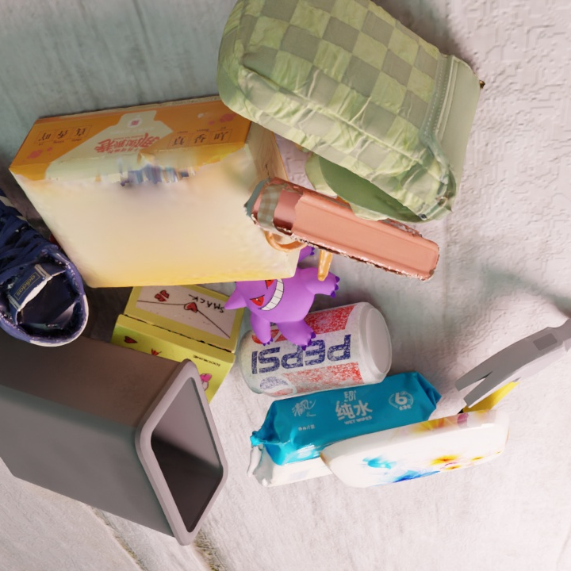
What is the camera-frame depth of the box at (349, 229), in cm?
55.3
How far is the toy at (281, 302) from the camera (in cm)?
66.7
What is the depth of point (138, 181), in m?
0.546
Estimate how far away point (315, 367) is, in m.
0.675
